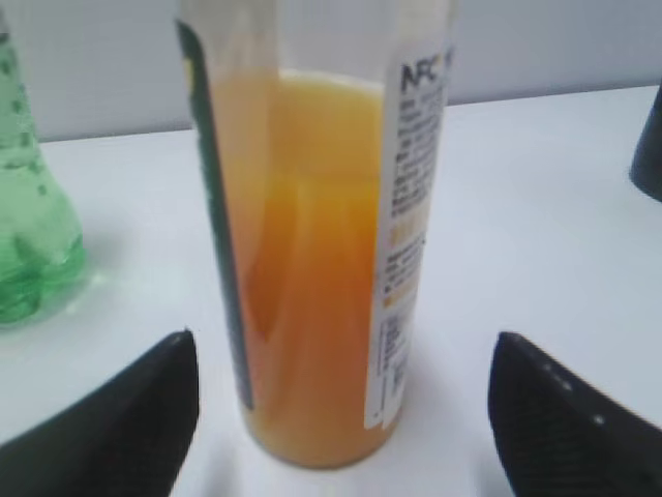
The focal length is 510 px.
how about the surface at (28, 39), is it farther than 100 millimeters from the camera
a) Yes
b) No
a)
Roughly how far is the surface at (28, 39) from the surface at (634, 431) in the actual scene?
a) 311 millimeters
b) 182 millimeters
a)
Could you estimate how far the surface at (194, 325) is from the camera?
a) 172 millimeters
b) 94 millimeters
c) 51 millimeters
a)
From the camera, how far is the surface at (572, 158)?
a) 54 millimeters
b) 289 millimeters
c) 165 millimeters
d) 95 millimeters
b)
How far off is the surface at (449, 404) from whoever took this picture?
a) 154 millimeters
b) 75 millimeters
a)
